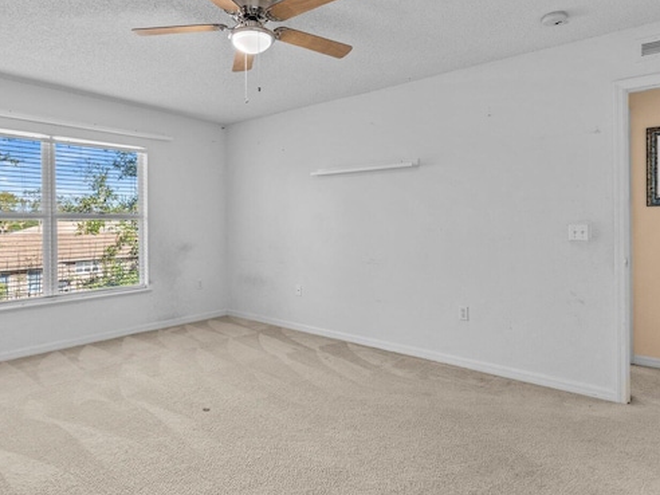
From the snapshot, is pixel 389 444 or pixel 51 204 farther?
pixel 51 204

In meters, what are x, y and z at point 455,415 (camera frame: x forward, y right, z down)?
(2.85, 0.79, 1.05)

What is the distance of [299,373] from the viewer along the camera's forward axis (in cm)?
359

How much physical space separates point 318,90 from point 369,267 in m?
1.83

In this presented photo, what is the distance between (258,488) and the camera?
2.06m

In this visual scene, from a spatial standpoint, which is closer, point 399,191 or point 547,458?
point 547,458

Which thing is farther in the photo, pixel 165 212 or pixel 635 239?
pixel 165 212

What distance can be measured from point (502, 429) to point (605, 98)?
7.64 ft

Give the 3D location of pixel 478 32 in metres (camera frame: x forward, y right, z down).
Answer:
(2.95, 1.02, -1.49)

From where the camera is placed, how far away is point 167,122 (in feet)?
16.2

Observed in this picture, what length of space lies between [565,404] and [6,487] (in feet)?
10.7

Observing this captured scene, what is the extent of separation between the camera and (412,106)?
3.95 m

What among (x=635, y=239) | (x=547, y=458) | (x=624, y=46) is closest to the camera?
(x=547, y=458)

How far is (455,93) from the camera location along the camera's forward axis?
146 inches

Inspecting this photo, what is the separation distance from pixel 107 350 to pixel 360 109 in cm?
344

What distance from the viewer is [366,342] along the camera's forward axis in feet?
14.4

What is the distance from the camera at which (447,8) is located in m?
2.60

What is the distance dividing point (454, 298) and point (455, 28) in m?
2.14

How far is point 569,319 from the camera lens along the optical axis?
329 centimetres

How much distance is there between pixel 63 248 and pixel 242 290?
2119 millimetres

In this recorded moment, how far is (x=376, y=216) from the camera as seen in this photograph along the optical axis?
4256 mm

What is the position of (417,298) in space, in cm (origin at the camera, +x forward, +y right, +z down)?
(402, 79, 46)

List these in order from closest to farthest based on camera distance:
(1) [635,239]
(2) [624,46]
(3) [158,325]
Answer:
1. (2) [624,46]
2. (1) [635,239]
3. (3) [158,325]
